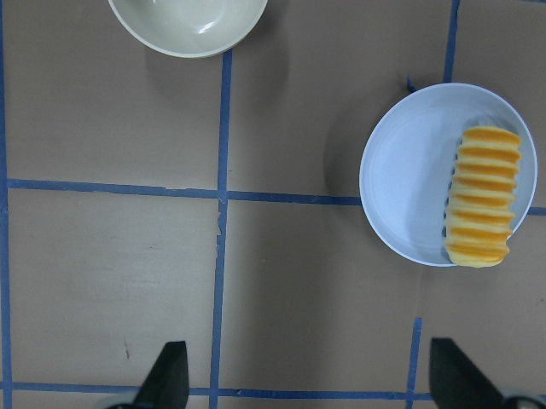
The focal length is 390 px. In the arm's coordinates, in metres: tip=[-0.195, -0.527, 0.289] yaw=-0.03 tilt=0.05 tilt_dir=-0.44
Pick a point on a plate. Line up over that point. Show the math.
Plate: at (408, 157)
Where the gripper would land: (273, 223)
Error right in the image ~ 0.153 m
Error up in the image ~ 0.074 m
Image right, in the arm's axes = (cos(yaw), sin(yaw)) = (cos(-0.03), sin(-0.03)) = (1.000, -0.030)
Image up, in the arm's axes = (-sin(yaw), cos(yaw)) = (0.030, 1.000)
Move = error right * image right + error up * image up = 0.153 * (1.000, -0.030) + 0.074 * (0.030, 1.000) = (0.155, 0.069) m
Goal = tip + move = (-0.195, -0.527) + (0.155, 0.069) = (-0.040, -0.458) m
Length of the move = sqrt(0.155**2 + 0.069**2) = 0.170 m
Lined up already (within 0.02 m)? 0.170 >= 0.02, so no
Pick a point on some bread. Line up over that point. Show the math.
Bread: at (479, 215)
Where the gripper would land: (273, 223)
Error right in the image ~ 0.211 m
Error up in the image ~ 0.013 m
Image right, in the arm's axes = (cos(yaw), sin(yaw)) = (cos(-0.03), sin(-0.03)) = (1.000, -0.030)
Image up, in the arm's axes = (-sin(yaw), cos(yaw)) = (0.030, 1.000)
Move = error right * image right + error up * image up = 0.211 * (1.000, -0.030) + 0.013 * (0.030, 1.000) = (0.211, 0.007) m
Goal = tip + move = (-0.195, -0.527) + (0.211, 0.007) = (0.016, -0.520) m
Length of the move = sqrt(0.211**2 + 0.007**2) = 0.211 m
Lined up already (within 0.02 m)? 0.211 >= 0.02, so no
